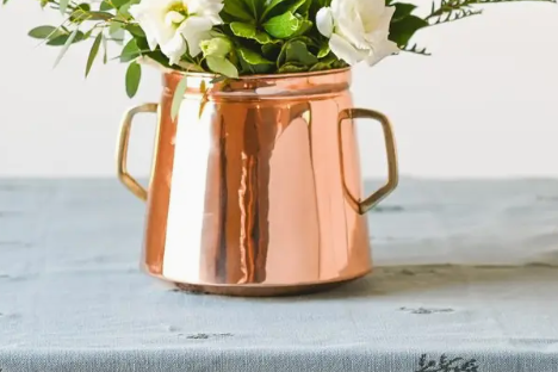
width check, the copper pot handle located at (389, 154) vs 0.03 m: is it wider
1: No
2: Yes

2

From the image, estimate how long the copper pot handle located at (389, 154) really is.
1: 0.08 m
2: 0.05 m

1

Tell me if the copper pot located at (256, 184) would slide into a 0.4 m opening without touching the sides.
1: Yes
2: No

1

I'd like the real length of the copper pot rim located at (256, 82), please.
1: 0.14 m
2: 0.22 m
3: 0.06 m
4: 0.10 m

1

